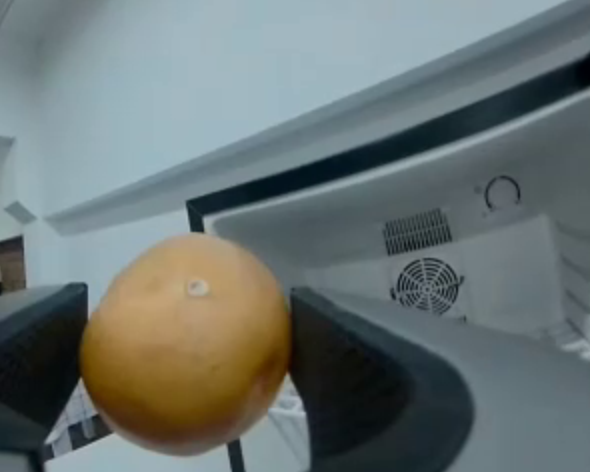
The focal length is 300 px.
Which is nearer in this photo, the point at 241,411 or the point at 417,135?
the point at 241,411

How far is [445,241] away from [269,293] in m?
0.402

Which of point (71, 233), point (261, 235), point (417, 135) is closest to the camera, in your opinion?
point (417, 135)

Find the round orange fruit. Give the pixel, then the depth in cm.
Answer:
[189,333], 7.6 cm

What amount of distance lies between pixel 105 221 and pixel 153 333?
178.0 centimetres

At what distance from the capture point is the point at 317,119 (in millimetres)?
970

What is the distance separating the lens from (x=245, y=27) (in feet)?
3.043

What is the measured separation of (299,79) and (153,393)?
98.6cm

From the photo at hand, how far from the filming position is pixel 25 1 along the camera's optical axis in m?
1.167

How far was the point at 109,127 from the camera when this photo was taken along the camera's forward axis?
1292 millimetres

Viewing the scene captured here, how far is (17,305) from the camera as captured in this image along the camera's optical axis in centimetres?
5.5

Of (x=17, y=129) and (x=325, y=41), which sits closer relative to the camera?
(x=325, y=41)

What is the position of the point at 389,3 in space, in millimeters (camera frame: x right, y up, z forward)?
(328, 633, 746)

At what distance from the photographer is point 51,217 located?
1664mm

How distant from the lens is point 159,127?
115.4 cm

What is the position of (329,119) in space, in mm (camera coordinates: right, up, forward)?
(127, 372, 977)

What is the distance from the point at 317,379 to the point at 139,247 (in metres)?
1.540

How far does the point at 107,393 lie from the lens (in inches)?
2.90
